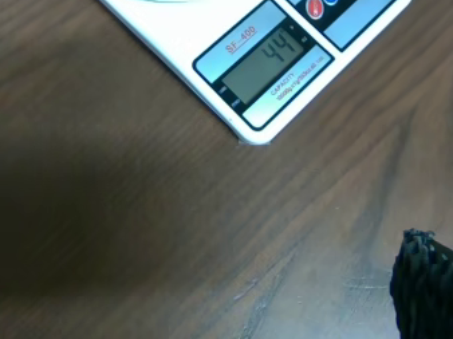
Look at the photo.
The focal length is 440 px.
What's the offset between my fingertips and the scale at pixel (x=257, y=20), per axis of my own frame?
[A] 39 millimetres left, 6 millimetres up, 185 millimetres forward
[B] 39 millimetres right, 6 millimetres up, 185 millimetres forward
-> B
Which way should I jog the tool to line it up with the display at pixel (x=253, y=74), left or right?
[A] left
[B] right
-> B
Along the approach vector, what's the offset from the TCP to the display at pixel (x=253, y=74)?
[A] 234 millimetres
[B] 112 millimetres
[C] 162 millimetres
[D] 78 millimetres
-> C
